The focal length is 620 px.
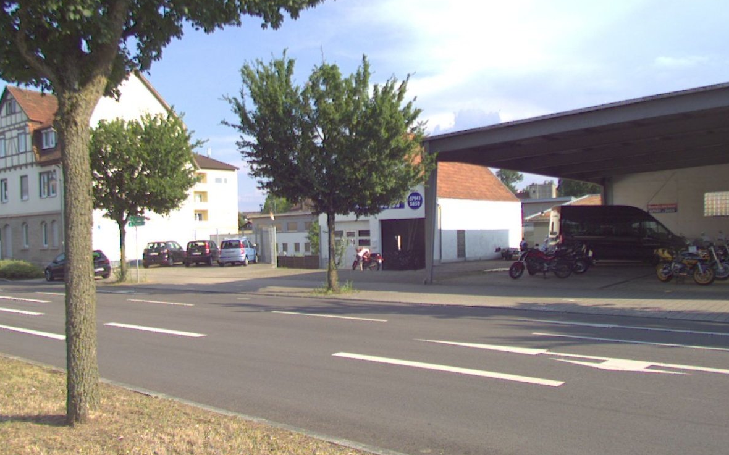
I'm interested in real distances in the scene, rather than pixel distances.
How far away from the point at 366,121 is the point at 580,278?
32.7ft

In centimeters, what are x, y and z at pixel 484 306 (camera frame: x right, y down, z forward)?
(282, 184, 1504)

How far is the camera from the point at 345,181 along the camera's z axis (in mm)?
18566

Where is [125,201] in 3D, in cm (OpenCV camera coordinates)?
(-1124, -117, 2805)

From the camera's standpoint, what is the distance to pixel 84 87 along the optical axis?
4177mm

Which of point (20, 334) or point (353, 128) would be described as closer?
point (20, 334)

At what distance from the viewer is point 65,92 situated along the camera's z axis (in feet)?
13.5

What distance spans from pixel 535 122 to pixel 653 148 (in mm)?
7692

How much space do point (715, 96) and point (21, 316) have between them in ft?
58.6

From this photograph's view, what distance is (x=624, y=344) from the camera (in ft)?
30.6

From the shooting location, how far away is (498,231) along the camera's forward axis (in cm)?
3830

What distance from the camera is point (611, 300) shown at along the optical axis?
15.4 metres

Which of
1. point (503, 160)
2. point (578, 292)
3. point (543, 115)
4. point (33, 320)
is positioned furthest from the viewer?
point (503, 160)

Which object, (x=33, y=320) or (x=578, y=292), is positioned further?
(x=578, y=292)

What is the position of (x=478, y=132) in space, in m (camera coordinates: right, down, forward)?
(3.59, -2.95, 20.18)

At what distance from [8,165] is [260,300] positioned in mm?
29638

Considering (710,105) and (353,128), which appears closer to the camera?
(710,105)

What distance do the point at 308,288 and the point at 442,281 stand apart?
4733mm

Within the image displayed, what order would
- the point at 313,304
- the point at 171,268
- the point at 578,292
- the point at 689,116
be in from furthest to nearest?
the point at 171,268 → the point at 689,116 → the point at 578,292 → the point at 313,304

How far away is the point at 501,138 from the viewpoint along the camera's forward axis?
64.0 ft

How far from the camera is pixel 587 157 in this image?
84.8 ft

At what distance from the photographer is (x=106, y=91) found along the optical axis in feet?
14.3

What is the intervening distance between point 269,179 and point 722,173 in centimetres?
2553
